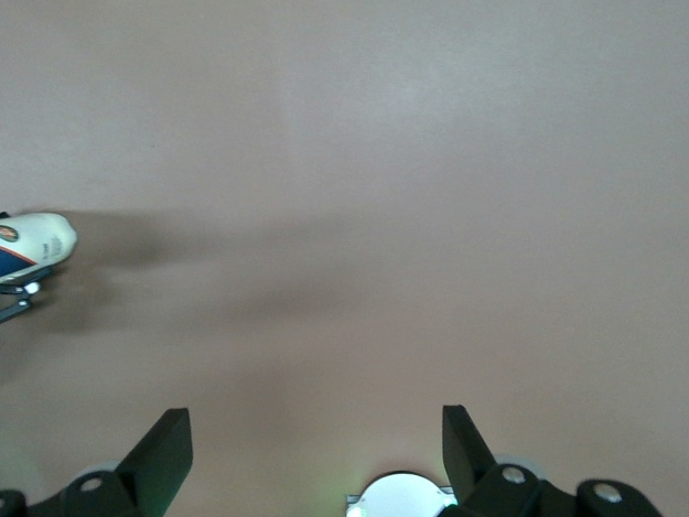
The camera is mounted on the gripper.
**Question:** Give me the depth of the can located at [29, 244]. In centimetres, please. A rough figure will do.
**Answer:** 52

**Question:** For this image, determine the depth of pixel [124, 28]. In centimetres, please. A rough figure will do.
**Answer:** 55

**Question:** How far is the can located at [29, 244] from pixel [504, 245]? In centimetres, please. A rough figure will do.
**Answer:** 62

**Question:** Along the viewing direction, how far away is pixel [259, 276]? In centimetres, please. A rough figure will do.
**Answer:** 62

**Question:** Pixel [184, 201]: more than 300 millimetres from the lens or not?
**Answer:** yes

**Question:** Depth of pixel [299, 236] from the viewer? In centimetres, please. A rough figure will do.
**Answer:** 61

